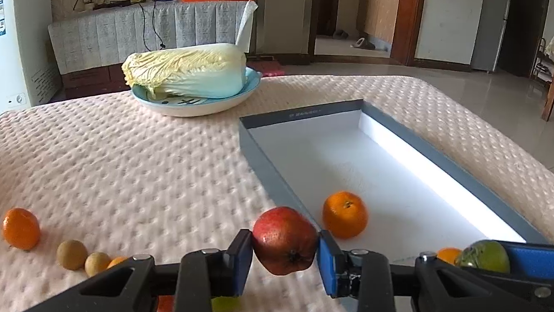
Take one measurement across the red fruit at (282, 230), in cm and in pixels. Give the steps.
True size: about 3.3 cm
Opposite edges: (276, 207), (294, 272)
Apparent size = sqrt((294 - 276)^2 + (272 - 207)^2) = 67 px
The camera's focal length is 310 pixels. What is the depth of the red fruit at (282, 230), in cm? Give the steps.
Distance from the camera = focal length * true size / apparent size = 310 * 3.3 / 67 = 15.3 cm
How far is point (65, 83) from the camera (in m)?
1.50
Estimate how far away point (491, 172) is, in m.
0.35
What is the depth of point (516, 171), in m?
0.36
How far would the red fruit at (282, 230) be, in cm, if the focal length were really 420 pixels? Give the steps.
Distance from the camera = focal length * true size / apparent size = 420 * 3.3 / 67 = 20.7 cm
